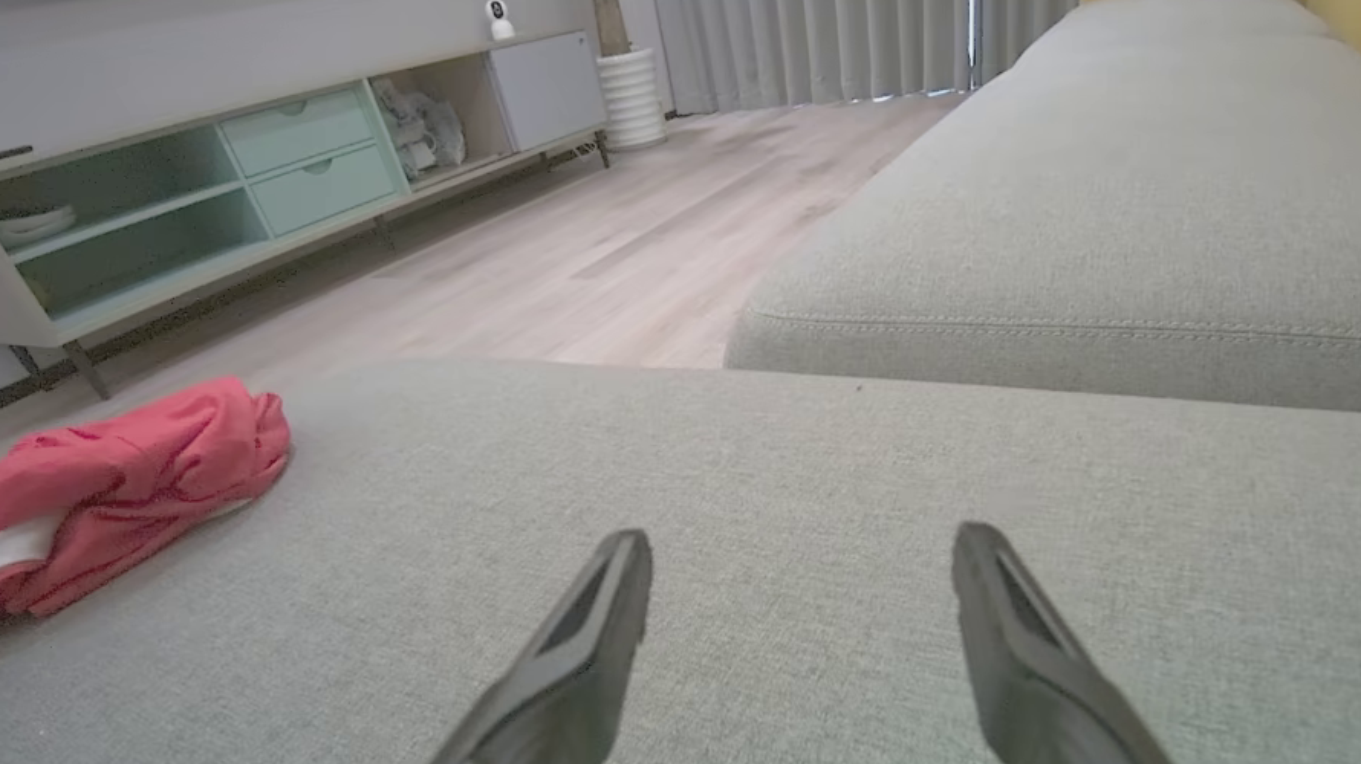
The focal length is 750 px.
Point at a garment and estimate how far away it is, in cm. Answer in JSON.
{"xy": [74, 497], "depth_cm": 28.0}
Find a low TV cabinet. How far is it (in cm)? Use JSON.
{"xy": [225, 184], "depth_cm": 185.6}
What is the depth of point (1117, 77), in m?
0.904
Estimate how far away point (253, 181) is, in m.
1.896
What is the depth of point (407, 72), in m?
2.456
